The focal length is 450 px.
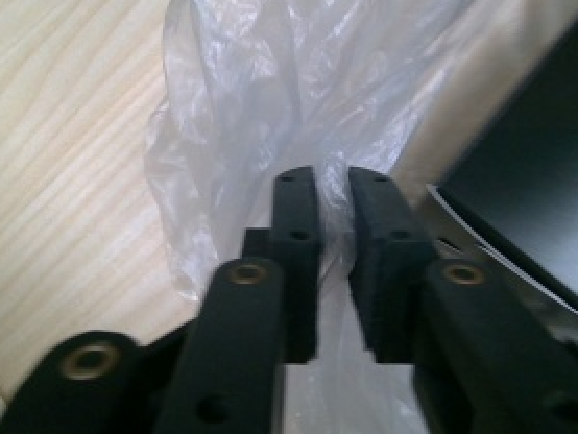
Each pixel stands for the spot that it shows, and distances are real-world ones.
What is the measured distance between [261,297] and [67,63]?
158 mm

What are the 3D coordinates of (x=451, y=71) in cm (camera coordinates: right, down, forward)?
(5.9, -5.2, 16.1)

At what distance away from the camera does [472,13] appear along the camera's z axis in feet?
0.533

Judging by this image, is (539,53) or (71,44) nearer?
(539,53)

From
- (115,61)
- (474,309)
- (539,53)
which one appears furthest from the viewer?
(115,61)

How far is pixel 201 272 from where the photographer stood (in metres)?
0.154

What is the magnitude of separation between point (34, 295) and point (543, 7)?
0.212 m

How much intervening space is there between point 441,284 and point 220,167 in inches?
4.17

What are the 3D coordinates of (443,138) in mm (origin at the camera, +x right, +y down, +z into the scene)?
(54, -27, 157)

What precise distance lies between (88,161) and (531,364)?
0.162 meters

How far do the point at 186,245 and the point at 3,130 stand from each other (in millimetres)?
91

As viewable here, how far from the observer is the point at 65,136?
0.573 ft

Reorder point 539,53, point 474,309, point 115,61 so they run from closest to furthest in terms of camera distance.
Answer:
point 474,309, point 539,53, point 115,61

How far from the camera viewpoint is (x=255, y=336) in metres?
0.062

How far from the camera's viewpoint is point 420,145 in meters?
0.158

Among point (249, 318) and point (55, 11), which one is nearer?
point (249, 318)

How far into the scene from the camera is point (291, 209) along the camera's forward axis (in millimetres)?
92

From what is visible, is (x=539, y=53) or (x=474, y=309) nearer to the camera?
(x=474, y=309)

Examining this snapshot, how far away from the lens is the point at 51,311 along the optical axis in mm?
162

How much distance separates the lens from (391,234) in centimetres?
8.3

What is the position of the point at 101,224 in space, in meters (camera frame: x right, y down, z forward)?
(-0.068, 0.003, 0.166)

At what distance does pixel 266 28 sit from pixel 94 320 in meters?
0.120

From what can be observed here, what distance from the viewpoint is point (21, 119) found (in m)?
0.178
